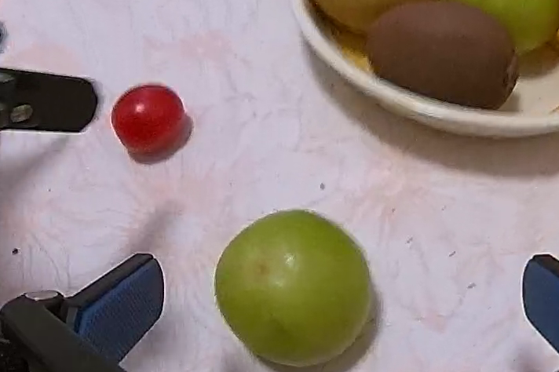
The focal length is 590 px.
**I'm about to grab the green apple at column 292, row 278. How wide is it?**
Around 5.1 cm.

**In the actual world, the tomato at column 148, row 118 is how far from the green apple at column 292, row 278?**
Around 11.5 cm.

**Now determine: the green apple at column 292, row 278 or the tomato at column 148, row 118, which is farther from the camera?**
The tomato.

